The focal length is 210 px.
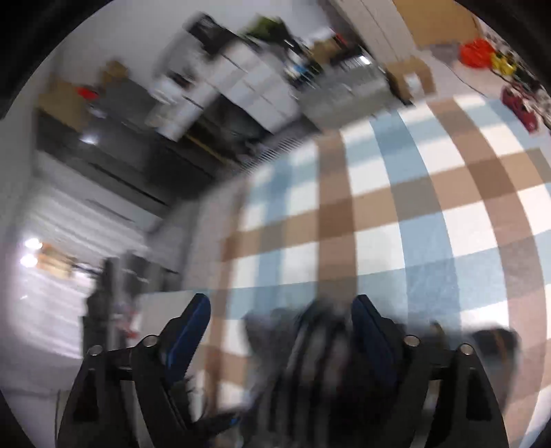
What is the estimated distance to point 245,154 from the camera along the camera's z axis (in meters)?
1.557

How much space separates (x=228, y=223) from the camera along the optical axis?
1.642ft

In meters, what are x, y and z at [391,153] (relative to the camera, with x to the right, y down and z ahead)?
(0.174, -0.132, 0.287)

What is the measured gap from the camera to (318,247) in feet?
1.012

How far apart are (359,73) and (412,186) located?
2.550 ft

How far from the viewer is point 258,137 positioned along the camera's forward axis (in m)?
1.424

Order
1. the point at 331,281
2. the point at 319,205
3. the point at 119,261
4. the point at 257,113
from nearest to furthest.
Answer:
1. the point at 331,281
2. the point at 319,205
3. the point at 257,113
4. the point at 119,261

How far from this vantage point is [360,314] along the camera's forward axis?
0.096 meters

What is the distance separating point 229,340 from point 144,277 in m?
1.547

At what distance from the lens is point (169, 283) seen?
1.652 m

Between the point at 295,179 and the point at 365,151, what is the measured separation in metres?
0.147

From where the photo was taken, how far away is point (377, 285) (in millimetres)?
229

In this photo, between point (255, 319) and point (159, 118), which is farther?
point (159, 118)

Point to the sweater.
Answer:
(320, 362)

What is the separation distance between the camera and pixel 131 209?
7.314ft

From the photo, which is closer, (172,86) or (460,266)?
(460,266)

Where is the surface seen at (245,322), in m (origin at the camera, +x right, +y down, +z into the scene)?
(-0.062, 0.144, 0.335)

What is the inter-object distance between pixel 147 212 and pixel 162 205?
0.976 feet
